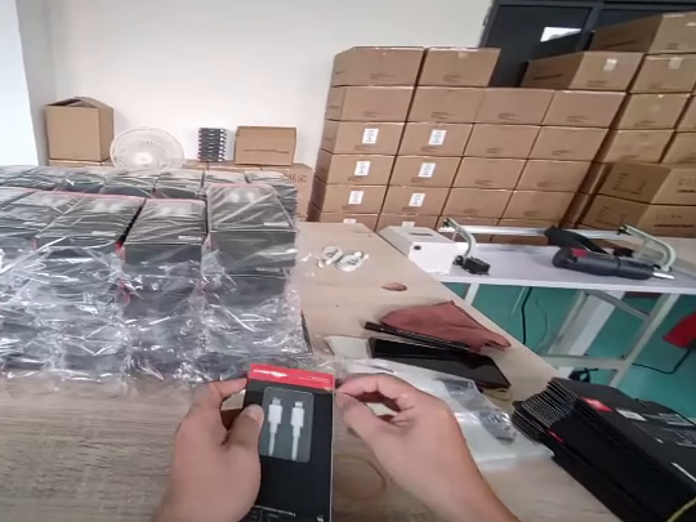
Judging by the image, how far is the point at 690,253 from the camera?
64.18 inches

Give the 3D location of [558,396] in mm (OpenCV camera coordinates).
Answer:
(195, 181, 538)

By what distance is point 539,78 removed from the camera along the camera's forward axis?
104.52 inches

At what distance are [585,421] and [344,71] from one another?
2.249 meters

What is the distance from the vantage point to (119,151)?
4.621ft

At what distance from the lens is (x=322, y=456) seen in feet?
1.189

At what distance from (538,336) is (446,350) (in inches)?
89.13

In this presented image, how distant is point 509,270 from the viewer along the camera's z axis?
126.3cm

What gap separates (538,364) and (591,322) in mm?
1145

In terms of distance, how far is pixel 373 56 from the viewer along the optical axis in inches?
83.32

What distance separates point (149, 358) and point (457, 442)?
302mm

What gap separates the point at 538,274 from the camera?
1.296 meters

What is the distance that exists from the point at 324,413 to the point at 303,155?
98.26 inches

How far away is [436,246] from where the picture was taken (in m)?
1.134

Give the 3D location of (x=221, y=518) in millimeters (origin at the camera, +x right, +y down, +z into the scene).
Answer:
(-84, 226, 278)

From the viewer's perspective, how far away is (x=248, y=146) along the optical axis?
91.61 inches

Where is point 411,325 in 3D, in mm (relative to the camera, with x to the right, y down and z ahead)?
(84, 131, 724)
